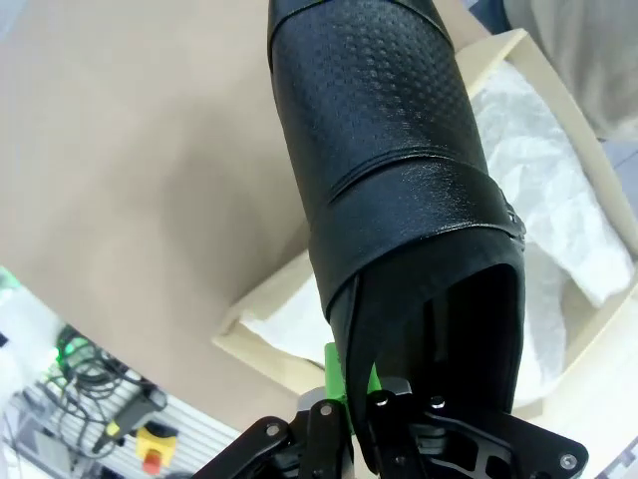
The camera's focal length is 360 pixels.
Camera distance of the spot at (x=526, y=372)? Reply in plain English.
In camera coordinates, the spot at (x=526, y=372) has a depth of 0.33m.
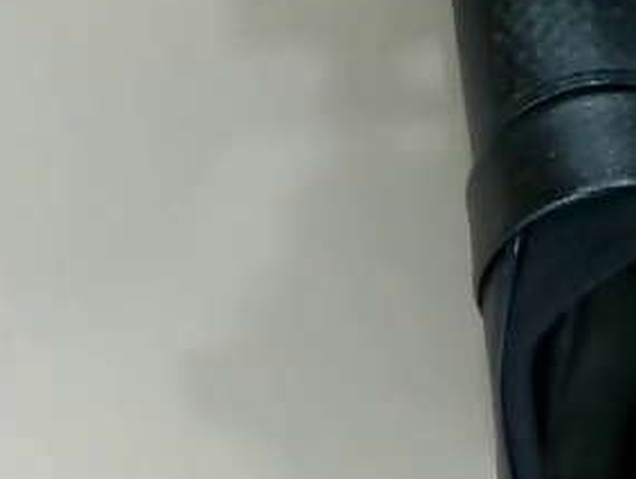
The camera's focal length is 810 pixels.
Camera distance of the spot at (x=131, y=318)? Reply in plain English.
In camera coordinates, the spot at (x=131, y=318) has a depth of 0.27m.
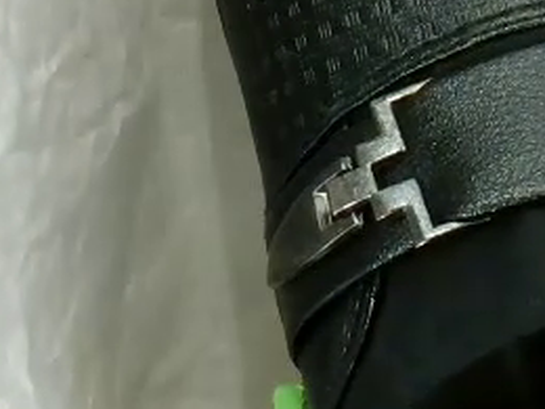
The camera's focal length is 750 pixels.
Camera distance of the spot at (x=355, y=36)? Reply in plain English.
In camera coordinates, the spot at (x=355, y=36) has a depth of 0.11m.
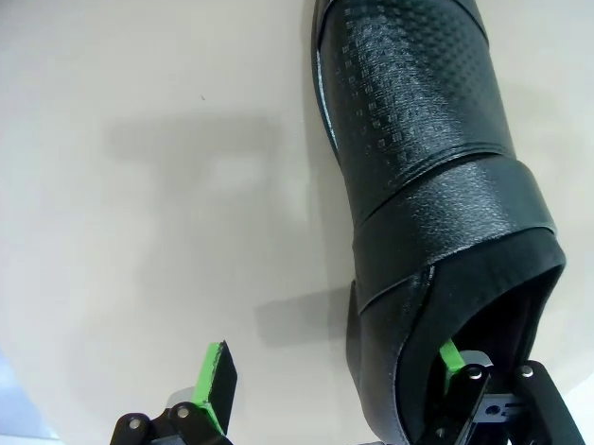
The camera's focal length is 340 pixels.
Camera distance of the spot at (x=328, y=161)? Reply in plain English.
In camera coordinates, the spot at (x=328, y=161) has a depth of 0.16m.
